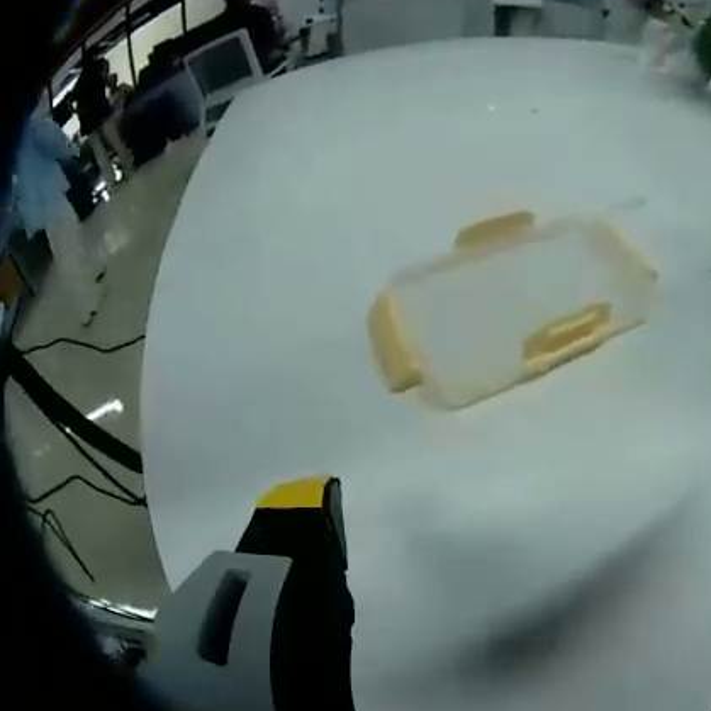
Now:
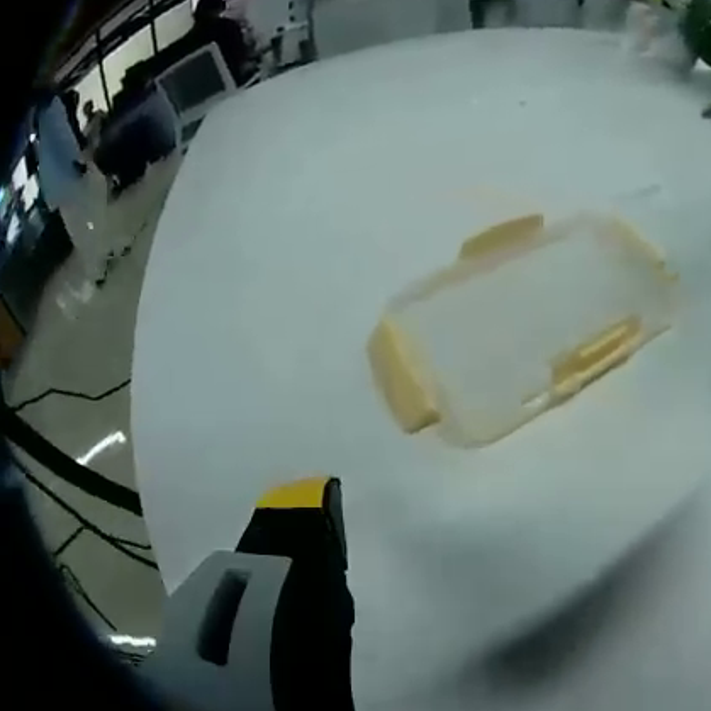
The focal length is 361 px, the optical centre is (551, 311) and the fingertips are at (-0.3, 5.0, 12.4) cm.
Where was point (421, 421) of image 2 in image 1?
[406, 382]
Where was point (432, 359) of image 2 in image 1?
[422, 331]
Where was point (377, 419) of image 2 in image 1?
[369, 382]
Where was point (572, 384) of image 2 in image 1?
[543, 362]
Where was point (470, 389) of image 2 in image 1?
[451, 360]
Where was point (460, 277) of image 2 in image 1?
[453, 263]
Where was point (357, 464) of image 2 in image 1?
[348, 426]
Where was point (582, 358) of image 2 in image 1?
[552, 337]
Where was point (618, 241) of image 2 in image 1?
[606, 244]
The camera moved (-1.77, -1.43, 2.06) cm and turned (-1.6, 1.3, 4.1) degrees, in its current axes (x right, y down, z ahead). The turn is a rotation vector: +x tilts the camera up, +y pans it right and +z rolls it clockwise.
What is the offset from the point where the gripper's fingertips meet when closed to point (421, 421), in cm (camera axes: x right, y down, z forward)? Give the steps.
In image 1: (406, 382)
Lens distortion: small
With the camera's turn undone = (406, 382) rotated by (1.6, -1.3, -4.1) degrees = (402, 383)
Disparity in y = 383 - 421 = -38 px
Pixels from centre = 383 - 311 = 72 px
Depth = (focal length * move down - pixels from centre * move ahead) / disparity = (361 * (-1.43) - 72 * 2.06) / (-38) = (-516.23 - 148.32) / (-38) = -664.55 / (-38) = 17.5 cm
Right of the camera: about -6.8 cm
Down from the camera: about 5.8 cm
From the fingertips = (right, down, depth) - fingertips = (-6.8, 5.8, 17.5) - (-0.3, 5.0, 12.4) = (-6.5, 0.8, 5.1) cm
Between the fingers? no
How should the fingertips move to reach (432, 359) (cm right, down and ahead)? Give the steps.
In image 1: (422, 331)
Lens distortion: small
With the camera's turn undone = (422, 331) rotated by (1.6, -1.3, -4.1) degrees = (414, 331)
Disparity in y = 331 - 359 = -28 px
Pixels from centre = 331 - 311 = 20 px
Depth = (focal length * move down - pixels from centre * move ahead) / disparity = (361 * (-1.43) - 20 * 2.06) / (-28) = (-516.23 - 41.2) / (-28) = -557.43 / (-28) = 19.9 cm
Right of the camera: about -6.9 cm
Down from the camera: about 2.8 cm
From the fingertips = (right, down, depth) - fingertips = (-6.9, 2.8, 19.9) - (-0.3, 5.0, 12.4) = (-6.6, -2.2, 7.5) cm
Between the fingers? no
